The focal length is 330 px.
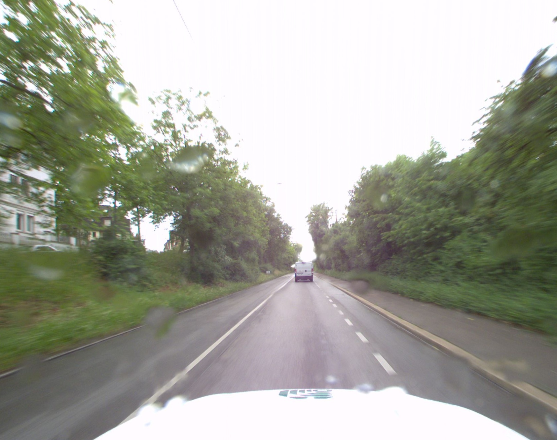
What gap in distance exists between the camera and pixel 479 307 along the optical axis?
7478 mm

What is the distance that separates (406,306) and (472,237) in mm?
3375

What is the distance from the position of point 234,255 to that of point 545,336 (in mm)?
33930

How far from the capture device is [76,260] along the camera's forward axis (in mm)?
14139

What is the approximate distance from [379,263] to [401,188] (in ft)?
32.6

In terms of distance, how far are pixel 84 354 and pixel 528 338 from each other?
28.5 feet

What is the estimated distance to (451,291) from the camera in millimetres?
8764

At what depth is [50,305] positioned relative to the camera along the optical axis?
33.0 ft

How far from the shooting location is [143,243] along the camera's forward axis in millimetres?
18309

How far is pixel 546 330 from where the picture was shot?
5.37m

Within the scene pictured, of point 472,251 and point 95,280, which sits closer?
point 472,251

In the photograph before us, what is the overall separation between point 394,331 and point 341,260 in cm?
3207

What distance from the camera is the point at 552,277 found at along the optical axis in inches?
248

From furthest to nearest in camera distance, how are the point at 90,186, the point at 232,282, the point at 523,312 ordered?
the point at 232,282 > the point at 90,186 > the point at 523,312

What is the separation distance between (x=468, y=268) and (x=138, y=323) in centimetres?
1035

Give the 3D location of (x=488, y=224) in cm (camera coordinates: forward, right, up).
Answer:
(963, 647, -13)

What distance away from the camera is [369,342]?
6196mm

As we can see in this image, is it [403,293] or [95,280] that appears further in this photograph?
[95,280]

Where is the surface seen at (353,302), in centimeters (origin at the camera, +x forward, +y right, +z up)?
(1332, 320, -344)

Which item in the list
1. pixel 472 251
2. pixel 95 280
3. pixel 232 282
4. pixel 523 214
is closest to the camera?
pixel 523 214

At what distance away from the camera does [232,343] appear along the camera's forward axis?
6395 millimetres

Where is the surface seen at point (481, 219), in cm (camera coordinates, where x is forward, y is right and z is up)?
(941, 608, 2)

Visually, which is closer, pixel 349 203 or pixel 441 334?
pixel 441 334
